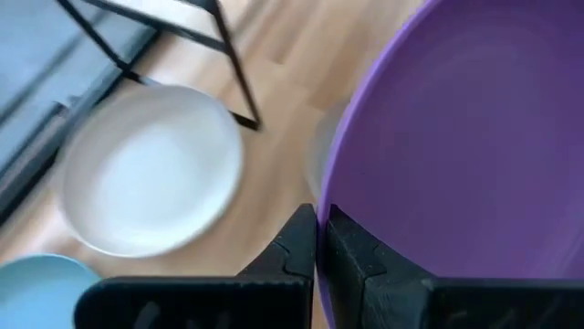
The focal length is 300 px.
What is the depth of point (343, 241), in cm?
7.6
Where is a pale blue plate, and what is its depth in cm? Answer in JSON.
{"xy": [46, 280], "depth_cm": 29.0}
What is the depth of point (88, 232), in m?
0.306
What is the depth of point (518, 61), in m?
0.121
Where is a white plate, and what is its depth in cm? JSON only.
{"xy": [149, 175], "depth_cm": 34.1}
